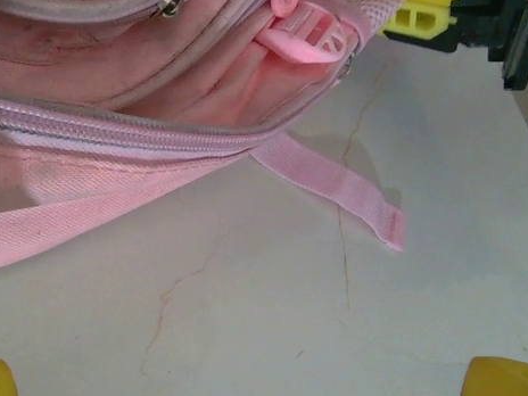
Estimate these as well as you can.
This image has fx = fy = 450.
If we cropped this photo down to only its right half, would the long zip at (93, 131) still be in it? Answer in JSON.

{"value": "no"}

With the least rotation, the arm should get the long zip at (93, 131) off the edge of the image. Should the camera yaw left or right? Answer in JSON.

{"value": "right"}

